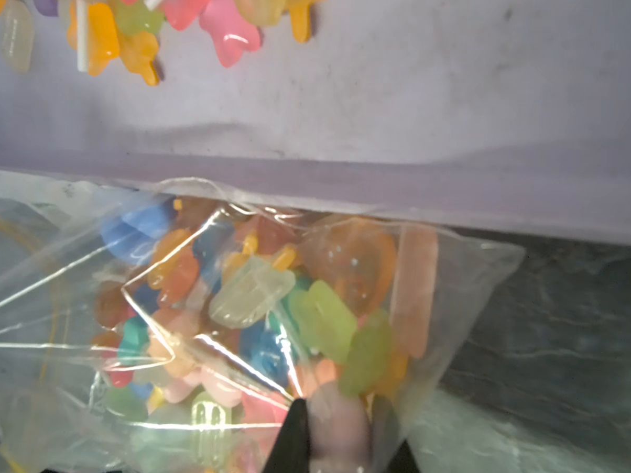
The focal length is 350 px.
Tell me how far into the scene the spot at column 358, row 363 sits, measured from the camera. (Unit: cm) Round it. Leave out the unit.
9
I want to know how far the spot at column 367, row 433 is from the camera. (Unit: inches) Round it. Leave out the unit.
3
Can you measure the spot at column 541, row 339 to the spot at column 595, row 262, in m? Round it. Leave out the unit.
0.02
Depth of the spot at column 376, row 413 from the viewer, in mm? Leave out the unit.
83
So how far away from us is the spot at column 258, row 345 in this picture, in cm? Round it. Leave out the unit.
10
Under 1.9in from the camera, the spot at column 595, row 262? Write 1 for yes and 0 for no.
0
